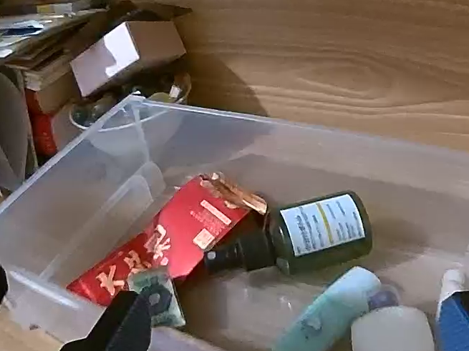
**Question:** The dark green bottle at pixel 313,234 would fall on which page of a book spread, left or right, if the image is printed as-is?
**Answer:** Right.

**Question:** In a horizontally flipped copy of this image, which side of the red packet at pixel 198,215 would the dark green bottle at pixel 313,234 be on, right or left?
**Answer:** Left.

